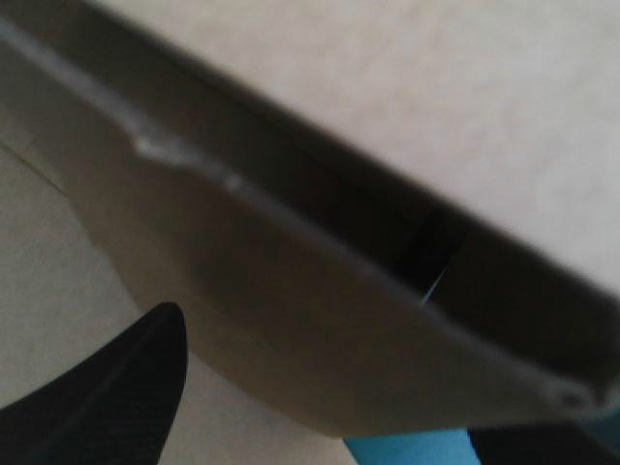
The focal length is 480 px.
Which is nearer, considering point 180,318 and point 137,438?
point 137,438

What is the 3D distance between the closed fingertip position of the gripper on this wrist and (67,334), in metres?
0.17

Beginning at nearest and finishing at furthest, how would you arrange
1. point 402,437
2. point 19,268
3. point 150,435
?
point 150,435
point 402,437
point 19,268

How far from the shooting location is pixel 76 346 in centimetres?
23.6

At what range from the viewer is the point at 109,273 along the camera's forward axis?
9.67 inches

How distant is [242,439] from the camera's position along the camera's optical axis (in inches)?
8.63

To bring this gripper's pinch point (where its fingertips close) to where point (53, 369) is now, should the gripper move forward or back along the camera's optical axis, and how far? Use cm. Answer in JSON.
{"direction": "forward", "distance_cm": 11.1}

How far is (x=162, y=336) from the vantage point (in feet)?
0.34

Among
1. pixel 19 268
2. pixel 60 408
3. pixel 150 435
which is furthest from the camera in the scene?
pixel 19 268

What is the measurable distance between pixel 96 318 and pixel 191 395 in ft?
0.20

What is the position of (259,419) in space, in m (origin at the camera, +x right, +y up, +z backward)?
(-0.023, -0.096, -0.221)

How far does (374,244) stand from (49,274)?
0.544ft

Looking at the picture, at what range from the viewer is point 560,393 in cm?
7.8

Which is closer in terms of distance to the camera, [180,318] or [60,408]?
[60,408]

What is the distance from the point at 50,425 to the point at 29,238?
21.5cm

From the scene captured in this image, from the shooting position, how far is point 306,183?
242 mm

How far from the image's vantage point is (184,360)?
12.1cm

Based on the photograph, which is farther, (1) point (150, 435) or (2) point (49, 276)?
(2) point (49, 276)

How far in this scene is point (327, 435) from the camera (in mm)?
211

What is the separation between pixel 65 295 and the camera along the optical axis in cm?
24.3

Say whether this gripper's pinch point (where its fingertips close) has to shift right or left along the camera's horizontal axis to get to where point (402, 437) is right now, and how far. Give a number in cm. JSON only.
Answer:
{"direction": "right", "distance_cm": 4.1}

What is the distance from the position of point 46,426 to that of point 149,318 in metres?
0.04

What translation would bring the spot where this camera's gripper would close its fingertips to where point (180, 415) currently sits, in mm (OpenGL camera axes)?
(-61, -63, -102)

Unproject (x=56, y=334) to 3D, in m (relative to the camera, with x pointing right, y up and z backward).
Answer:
(-0.124, -0.061, -0.238)

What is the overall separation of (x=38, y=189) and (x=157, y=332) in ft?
0.66

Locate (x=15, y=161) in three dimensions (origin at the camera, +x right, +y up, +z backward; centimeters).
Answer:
(-16.2, 2.7, -26.7)
